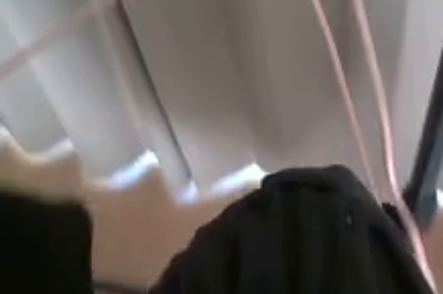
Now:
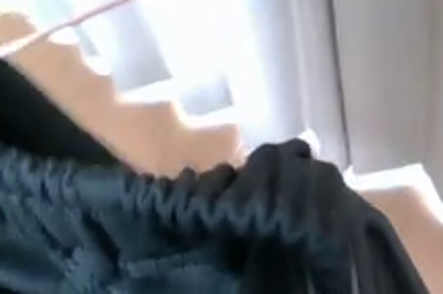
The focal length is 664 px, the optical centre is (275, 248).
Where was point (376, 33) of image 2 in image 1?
[188, 51]
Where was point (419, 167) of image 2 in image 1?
[256, 160]
